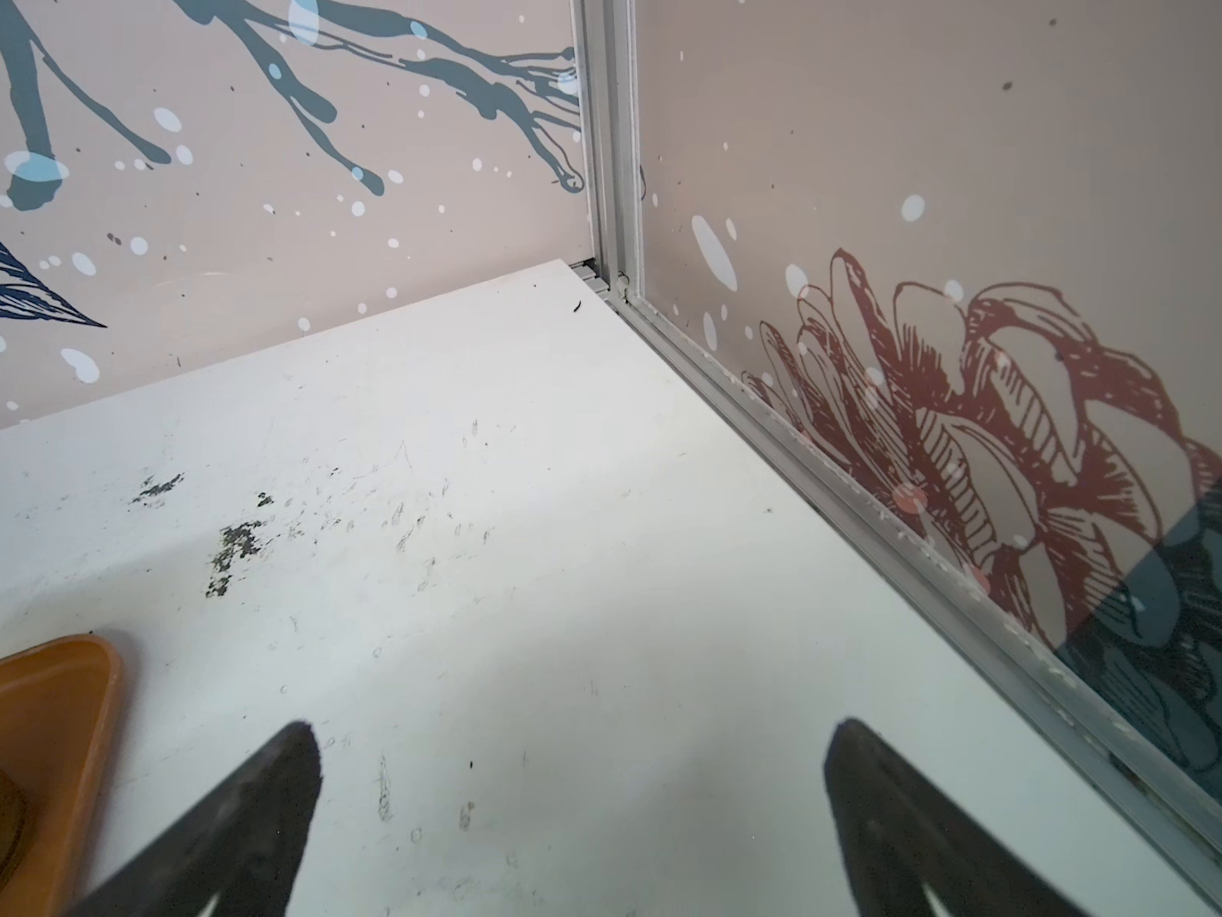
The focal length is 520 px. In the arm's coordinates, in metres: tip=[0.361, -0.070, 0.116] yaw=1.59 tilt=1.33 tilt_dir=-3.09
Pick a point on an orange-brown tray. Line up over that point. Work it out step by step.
Orange-brown tray: pixel (34, 704)
Going straight down, the gripper lands at: (609, 887)
Error right in the picture ≈ -0.248 m
Error up in the picture ≈ 0.066 m
Picture right, in the arm's axes = (cos(yaw), sin(yaw)) = (cos(1.59), sin(1.59)) = (-0.019, 1.000)
Picture up, in the arm's axes = (-sin(yaw), cos(yaw)) = (-1.000, -0.019)
Move = error right × picture right + error up × picture up = -0.248 × (-0.019, 1.000) + 0.066 × (-1.000, -0.019) = (-0.061, -0.249) m
Goal = tip + move = (0.361, -0.070) + (-0.061, -0.249) = (0.300, -0.319) m
Distance to move = √((-0.061)² + (-0.249)²) = 0.256 m
Lined up already (within 0.02 m)? 0.256 ≥ 0.02, so no
